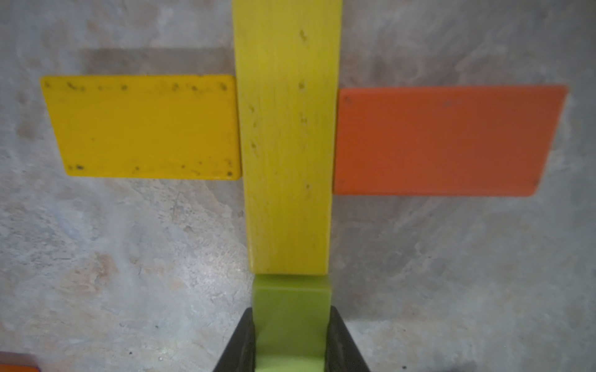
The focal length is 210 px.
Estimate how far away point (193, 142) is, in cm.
6.6
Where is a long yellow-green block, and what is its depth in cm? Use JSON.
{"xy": [287, 138], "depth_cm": 6.3}
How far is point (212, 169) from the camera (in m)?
0.068
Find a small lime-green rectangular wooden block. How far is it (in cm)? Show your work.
Location: (291, 291)
Edges: (253, 323), (328, 323)
Span in pixels = 328 - 253 = 75 px
Real span ~ 2.8 cm
Depth = focal length * real span / span in pixels = 210 * 2.8 / 75 = 7.8 cm
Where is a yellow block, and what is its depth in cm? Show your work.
Location: (142, 127)
Edges: (53, 128), (237, 127)
Span in pixels = sqrt((237 - 53)**2 + (128 - 127)**2) = 184 px
Real span ~ 6.1 cm
Depth = focal length * real span / span in pixels = 210 * 6.1 / 184 = 7.0 cm
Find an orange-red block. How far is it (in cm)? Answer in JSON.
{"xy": [445, 140], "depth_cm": 6.1}
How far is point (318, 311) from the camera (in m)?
0.076
